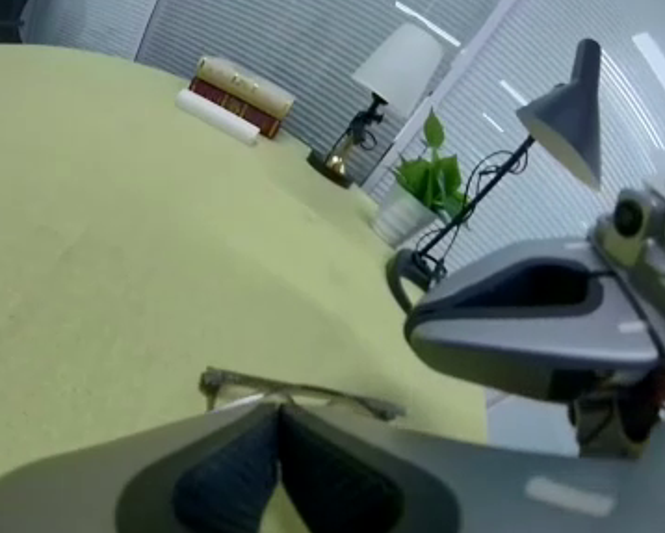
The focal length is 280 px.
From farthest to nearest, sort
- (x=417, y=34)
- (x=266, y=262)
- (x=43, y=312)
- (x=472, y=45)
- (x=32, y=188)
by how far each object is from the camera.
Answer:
(x=472, y=45) > (x=417, y=34) > (x=266, y=262) > (x=32, y=188) > (x=43, y=312)

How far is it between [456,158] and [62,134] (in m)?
0.554

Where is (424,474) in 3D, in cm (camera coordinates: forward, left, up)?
(5.5, -2.2, -4.6)

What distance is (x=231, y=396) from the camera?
14.2cm

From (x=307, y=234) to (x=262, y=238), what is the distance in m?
0.083

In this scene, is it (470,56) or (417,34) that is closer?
(417,34)

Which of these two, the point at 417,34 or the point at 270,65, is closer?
the point at 417,34

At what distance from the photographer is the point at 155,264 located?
17.0cm

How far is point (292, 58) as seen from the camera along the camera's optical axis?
2.604 ft

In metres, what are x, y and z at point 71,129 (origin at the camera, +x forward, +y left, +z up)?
(0.198, 0.271, 0.152)

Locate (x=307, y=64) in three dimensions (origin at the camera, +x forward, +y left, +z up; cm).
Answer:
(79.7, 5.6, 66.3)

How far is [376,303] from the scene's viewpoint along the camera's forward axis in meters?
0.338

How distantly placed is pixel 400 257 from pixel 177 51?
112.5 cm

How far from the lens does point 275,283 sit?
0.244m

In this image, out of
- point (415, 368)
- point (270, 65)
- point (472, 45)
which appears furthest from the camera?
point (270, 65)

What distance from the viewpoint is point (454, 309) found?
12.7 centimetres

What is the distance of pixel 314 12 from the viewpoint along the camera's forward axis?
0.718 m

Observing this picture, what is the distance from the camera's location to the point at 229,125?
449 mm

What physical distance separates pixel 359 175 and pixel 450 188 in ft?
1.609

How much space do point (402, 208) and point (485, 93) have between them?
1.973ft

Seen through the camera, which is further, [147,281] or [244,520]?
[147,281]

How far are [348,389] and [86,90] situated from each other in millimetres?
521

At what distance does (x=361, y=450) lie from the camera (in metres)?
0.069
